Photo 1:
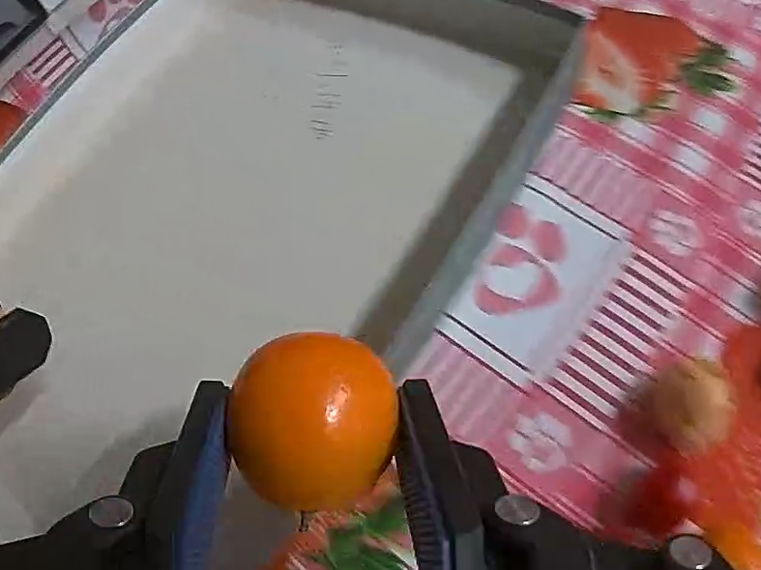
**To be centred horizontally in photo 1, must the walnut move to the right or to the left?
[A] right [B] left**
B

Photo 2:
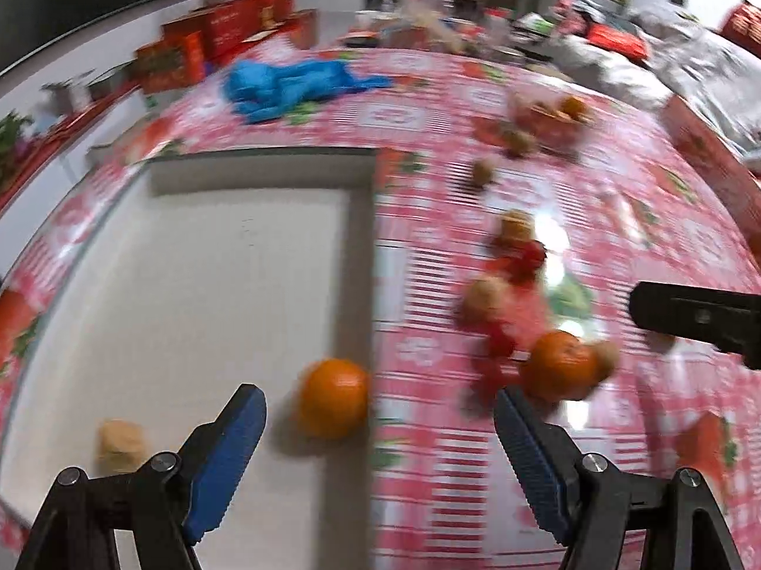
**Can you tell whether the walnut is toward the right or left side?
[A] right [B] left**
B

